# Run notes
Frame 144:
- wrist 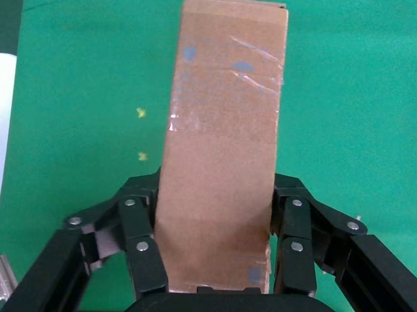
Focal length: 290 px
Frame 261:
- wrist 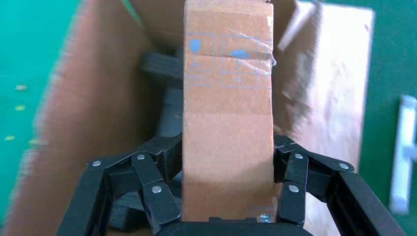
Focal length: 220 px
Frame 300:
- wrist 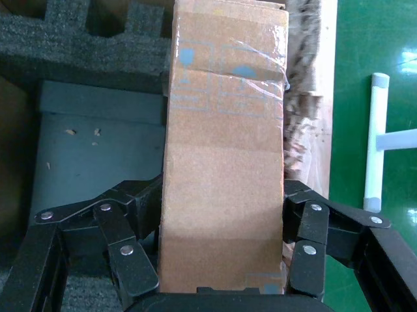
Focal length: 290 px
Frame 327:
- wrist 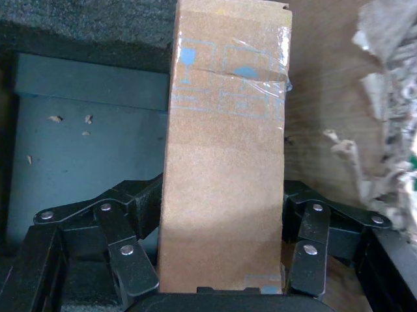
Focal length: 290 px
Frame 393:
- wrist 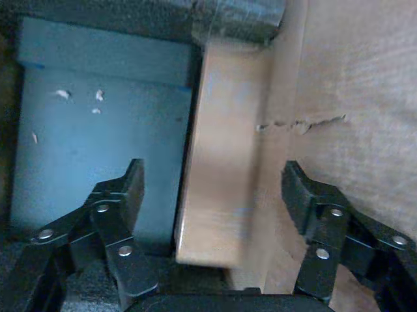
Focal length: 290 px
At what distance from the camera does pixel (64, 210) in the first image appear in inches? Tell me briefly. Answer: 13.9 in, roughly.
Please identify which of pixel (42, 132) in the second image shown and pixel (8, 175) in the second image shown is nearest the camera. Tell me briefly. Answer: Pixel (42, 132) in the second image shown is nearer the lens.
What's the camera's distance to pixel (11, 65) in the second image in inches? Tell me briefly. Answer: The camera is 18.5 in from pixel (11, 65) in the second image.
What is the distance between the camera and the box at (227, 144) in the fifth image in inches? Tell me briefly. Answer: The camera is 9.4 in from the box at (227, 144) in the fifth image.
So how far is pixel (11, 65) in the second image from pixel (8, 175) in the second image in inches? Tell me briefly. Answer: Straight line: 9.4 in.
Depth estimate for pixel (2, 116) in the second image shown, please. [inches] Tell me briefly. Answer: Looks like 18.2 in.
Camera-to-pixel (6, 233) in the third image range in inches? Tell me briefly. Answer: 13.6 in, roughly.
